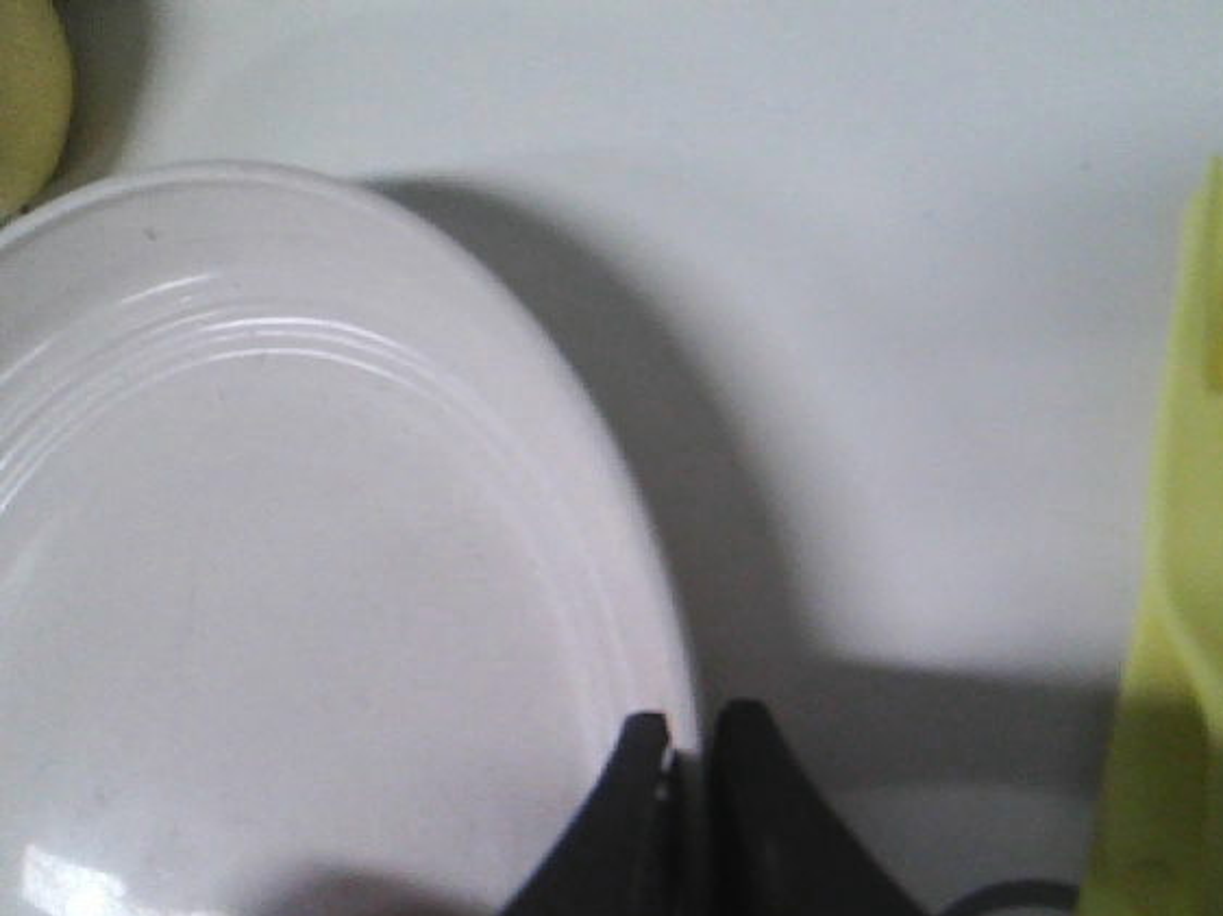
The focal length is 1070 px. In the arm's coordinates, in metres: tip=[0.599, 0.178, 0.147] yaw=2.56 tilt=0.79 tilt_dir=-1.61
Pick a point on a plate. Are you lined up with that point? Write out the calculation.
Plate: pixel (340, 621)
Going straight down, the gripper lands at: (716, 791)
Error right in the picture ≈ -0.065 m
Error up in the picture ≈ 0.026 m
Picture right, in the arm's axes = (cos(yaw), sin(yaw)) = (cos(2.56), sin(2.56)) = (-0.836, 0.549)
Picture up, in the arm's axes = (-sin(yaw), cos(yaw)) = (-0.549, -0.836)
Move = error right × picture right + error up × picture up = -0.065 × (-0.836, 0.549) + 0.026 × (-0.549, -0.836) = (0.040, -0.057) m
New position = tip + move = (0.599, 0.178) + (0.040, -0.057) = (0.639, 0.121) m
Length of the move = √(0.040² + (-0.057)²) = 0.070 m
Lined up (within 0.02 m)? 0.070 ≥ 0.02, so no
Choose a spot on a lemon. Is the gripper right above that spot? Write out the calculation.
Lemon: pixel (35, 59)
Going straight down, the gripper lands at: (716, 791)
Error right in the picture ≈ -0.136 m
Error up in the picture ≈ 0.139 m
Picture right, in the arm's axes = (cos(yaw), sin(yaw)) = (cos(2.56), sin(2.56)) = (-0.836, 0.549)
Picture up, in the arm's axes = (-sin(yaw), cos(yaw)) = (-0.549, -0.836)
Move = error right × picture right + error up × picture up = -0.136 × (-0.836, 0.549) + 0.139 × (-0.549, -0.836) = (0.037, -0.191) m
New position = tip + move = (0.599, 0.178) + (0.037, -0.191) = (0.636, -0.013) m
Length of the move = √(0.037² + (-0.191)²) = 0.195 m
Lined up (within 0.02 m)? 0.195 ≥ 0.02, so no
